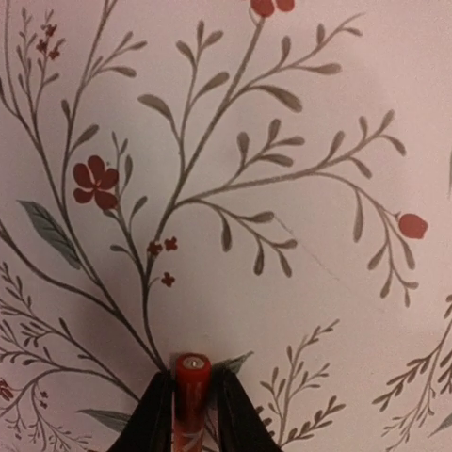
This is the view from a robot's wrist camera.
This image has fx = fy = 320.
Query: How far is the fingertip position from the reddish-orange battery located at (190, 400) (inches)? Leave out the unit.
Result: 0.2
